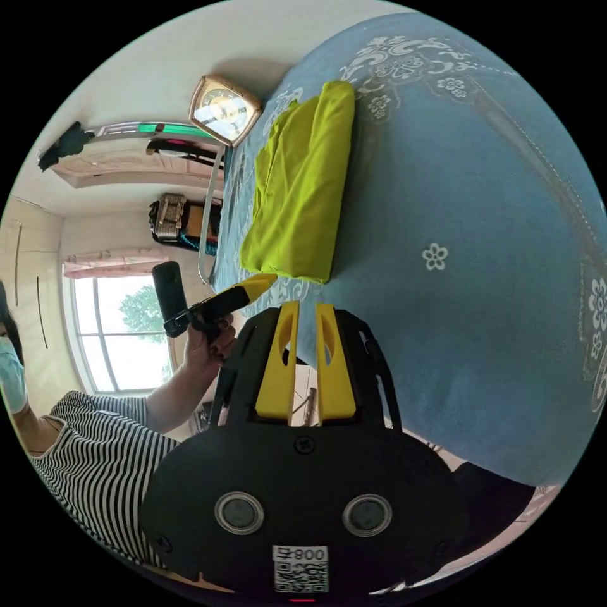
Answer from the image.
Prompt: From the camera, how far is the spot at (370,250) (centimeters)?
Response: Roughly 18.0 centimeters.

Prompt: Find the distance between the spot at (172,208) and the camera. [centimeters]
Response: Roughly 158.8 centimeters.

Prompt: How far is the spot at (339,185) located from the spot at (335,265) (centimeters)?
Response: Roughly 10.0 centimeters.

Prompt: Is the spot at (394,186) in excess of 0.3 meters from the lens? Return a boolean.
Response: False

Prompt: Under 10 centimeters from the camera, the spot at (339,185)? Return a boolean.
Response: False

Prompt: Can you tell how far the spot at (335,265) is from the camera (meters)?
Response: Roughly 0.223 meters.

